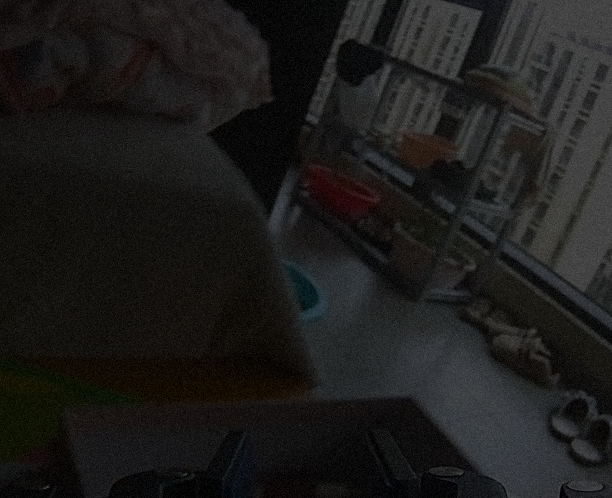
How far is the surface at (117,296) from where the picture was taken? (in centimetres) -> About 39 cm
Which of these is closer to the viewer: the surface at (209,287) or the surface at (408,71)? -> The surface at (209,287)
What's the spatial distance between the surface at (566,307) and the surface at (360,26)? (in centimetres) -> About 197 cm
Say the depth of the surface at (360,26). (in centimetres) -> About 335 cm
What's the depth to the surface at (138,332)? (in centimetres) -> About 41 cm
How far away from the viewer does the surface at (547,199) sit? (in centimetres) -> About 240 cm
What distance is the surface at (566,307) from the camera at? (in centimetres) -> About 214 cm
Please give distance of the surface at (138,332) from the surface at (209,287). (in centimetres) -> About 6 cm
